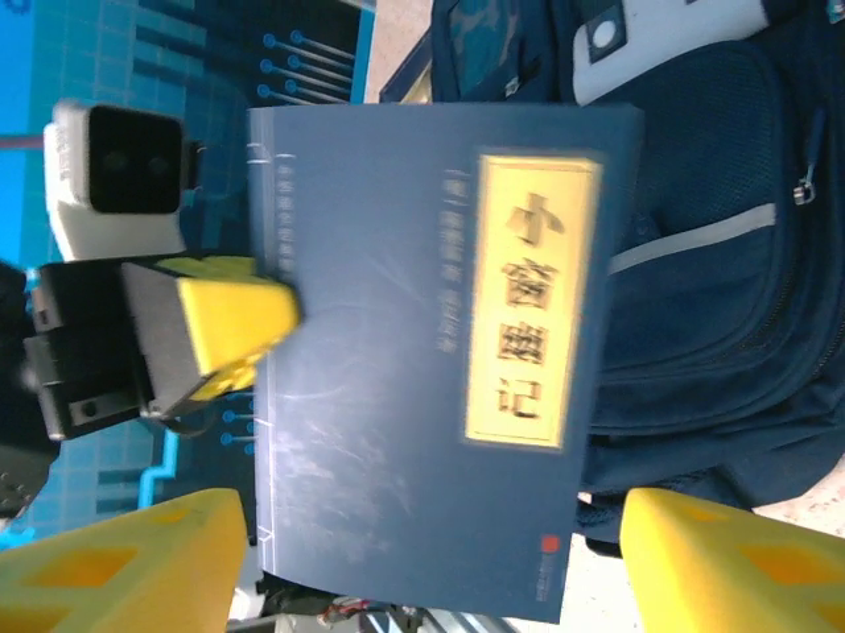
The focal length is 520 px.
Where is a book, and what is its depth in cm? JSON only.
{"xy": [441, 236], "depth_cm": 16.0}
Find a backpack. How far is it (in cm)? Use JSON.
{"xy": [720, 398], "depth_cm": 23.0}
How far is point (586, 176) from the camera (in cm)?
14.4
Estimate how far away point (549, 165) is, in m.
0.145
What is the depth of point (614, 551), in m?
0.311
